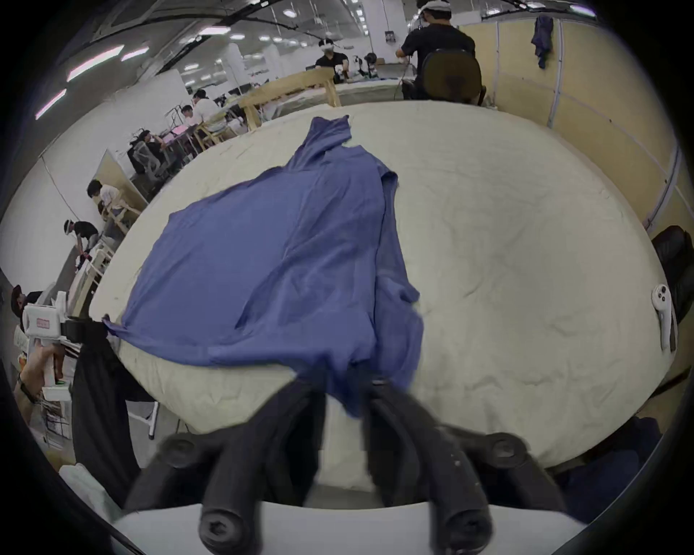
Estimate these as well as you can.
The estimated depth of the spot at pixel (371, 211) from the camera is two hundred fifty-five millimetres.
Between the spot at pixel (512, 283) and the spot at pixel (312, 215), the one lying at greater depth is the spot at pixel (312, 215).
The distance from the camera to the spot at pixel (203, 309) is two hundred twenty-nine millimetres.
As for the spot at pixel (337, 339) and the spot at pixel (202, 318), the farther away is the spot at pixel (202, 318).
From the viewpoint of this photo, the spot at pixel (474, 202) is two hundred forty-three millimetres away.
